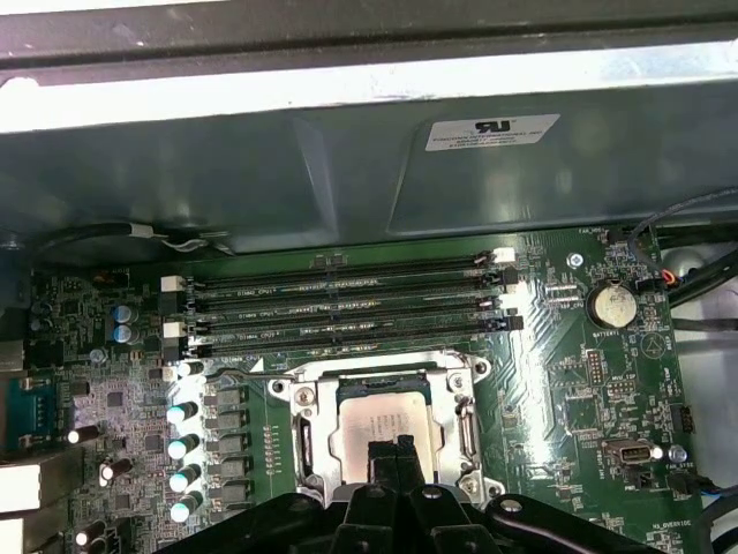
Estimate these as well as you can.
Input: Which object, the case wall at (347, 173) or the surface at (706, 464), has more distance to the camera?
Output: surface at (706, 464)
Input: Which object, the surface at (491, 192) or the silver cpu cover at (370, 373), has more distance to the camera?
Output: silver cpu cover at (370, 373)
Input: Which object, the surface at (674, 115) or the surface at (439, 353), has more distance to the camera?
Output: surface at (439, 353)
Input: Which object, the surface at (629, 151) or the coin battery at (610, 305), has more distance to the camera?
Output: coin battery at (610, 305)
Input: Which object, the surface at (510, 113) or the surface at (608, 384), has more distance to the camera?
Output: surface at (608, 384)
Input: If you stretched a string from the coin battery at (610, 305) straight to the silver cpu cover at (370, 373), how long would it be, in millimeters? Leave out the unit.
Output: 117
